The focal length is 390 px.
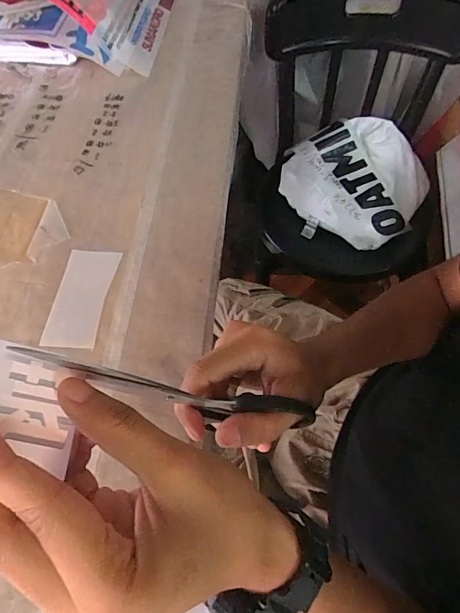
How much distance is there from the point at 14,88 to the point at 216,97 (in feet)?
0.928

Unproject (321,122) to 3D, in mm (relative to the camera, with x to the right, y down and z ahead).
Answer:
(233, -467, 983)

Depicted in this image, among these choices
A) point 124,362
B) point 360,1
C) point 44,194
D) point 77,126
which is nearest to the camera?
point 124,362

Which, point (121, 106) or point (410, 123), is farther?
point (410, 123)

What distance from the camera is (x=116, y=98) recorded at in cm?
51.7

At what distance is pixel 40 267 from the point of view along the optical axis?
398 millimetres

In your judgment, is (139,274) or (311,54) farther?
(311,54)

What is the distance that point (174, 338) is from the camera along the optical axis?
356 millimetres

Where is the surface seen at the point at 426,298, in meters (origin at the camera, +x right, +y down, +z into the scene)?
(0.197, -0.008, 0.389)

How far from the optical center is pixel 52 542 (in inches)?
5.10

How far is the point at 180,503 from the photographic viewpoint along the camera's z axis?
15.4 cm

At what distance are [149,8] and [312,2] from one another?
0.322 meters

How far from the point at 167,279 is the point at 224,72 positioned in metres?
0.340

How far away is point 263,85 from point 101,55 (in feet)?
1.473

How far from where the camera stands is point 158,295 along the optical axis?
0.376 meters

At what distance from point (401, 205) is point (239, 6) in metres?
0.494

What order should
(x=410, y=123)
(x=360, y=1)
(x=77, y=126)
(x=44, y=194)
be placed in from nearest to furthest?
(x=44, y=194) → (x=77, y=126) → (x=360, y=1) → (x=410, y=123)

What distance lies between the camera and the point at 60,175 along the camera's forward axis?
0.459 m

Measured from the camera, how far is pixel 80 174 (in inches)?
18.11

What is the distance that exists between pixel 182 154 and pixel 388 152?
61.3 centimetres

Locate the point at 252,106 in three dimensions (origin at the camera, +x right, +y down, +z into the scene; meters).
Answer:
(0.052, -0.460, 0.890)

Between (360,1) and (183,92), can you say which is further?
(360,1)

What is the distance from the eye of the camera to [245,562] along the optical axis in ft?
0.549
